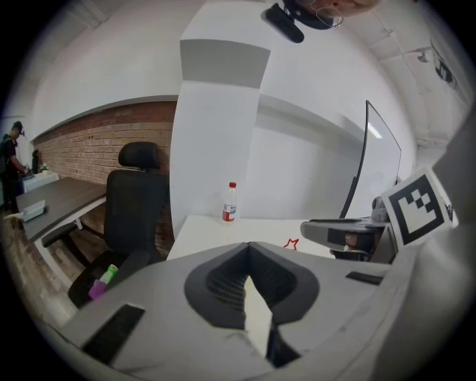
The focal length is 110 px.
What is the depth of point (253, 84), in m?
0.428
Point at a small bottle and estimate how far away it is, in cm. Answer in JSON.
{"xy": [230, 197], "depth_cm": 50.3}
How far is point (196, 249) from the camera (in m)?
0.367
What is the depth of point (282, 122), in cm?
67.3
